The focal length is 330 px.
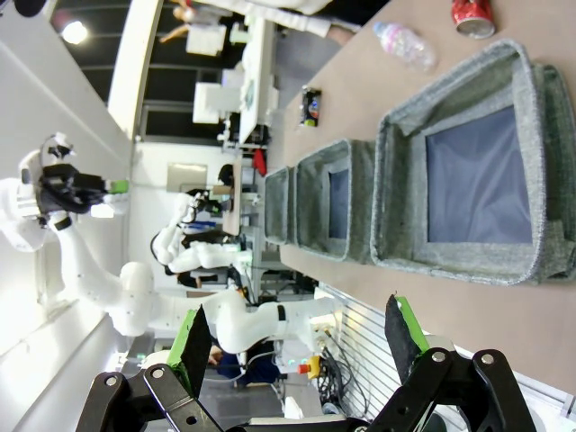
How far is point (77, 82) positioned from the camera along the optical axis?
293.5cm

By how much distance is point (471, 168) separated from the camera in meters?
0.365

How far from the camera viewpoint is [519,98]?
0.227 meters

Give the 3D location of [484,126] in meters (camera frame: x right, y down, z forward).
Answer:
(0.240, -0.119, 0.335)

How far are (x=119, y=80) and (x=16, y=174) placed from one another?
3931 millimetres

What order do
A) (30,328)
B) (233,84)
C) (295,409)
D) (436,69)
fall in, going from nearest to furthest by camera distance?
(436,69)
(295,409)
(30,328)
(233,84)

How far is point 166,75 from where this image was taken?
5488 mm

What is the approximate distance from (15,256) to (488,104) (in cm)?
281.3

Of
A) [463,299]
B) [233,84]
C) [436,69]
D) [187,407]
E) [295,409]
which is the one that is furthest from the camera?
[233,84]

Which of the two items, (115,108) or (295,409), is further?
(115,108)

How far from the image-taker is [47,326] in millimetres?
2234

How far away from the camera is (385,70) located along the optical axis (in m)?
0.562

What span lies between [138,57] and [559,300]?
634.4 centimetres

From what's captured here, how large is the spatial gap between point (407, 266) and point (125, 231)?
242.34 inches

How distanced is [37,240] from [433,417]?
2.992ft

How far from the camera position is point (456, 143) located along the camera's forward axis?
38.7 centimetres

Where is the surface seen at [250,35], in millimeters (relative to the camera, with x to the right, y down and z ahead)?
(-263, -1396, 2139)

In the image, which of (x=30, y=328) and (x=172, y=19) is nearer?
(x=30, y=328)

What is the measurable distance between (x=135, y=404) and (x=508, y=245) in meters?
0.368

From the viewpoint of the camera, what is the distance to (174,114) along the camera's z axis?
5814mm

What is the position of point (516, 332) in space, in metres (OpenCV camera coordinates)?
(0.256, 0.120, 0.288)

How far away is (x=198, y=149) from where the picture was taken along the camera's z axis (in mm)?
5979

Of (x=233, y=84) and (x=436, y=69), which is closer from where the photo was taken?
(x=436, y=69)
